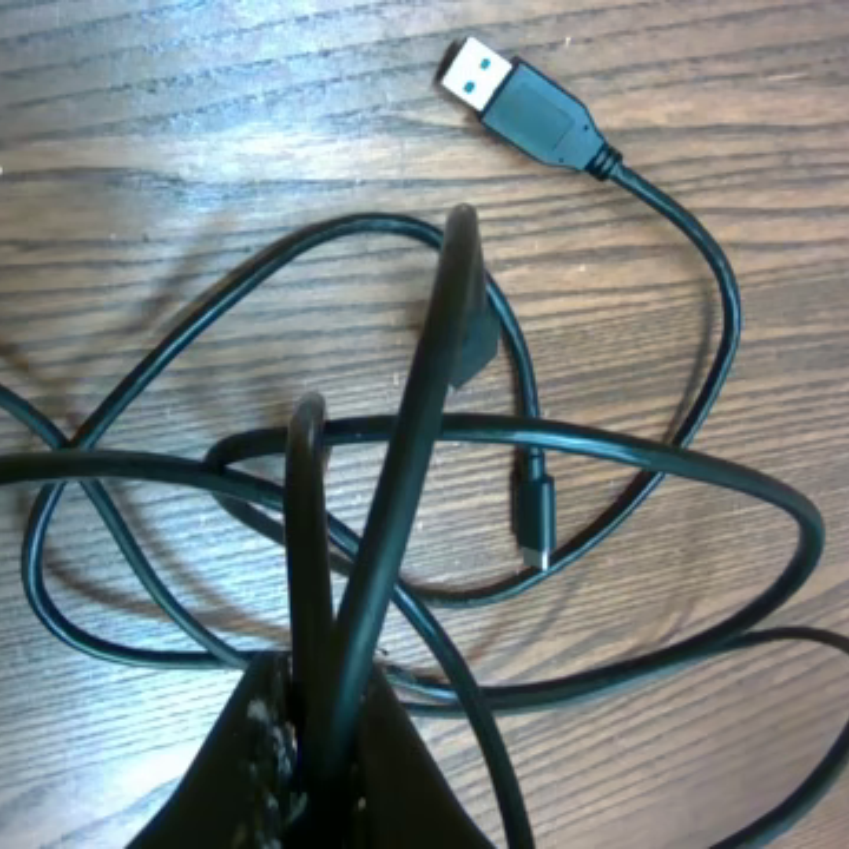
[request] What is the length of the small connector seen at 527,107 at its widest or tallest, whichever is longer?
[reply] around 5 cm
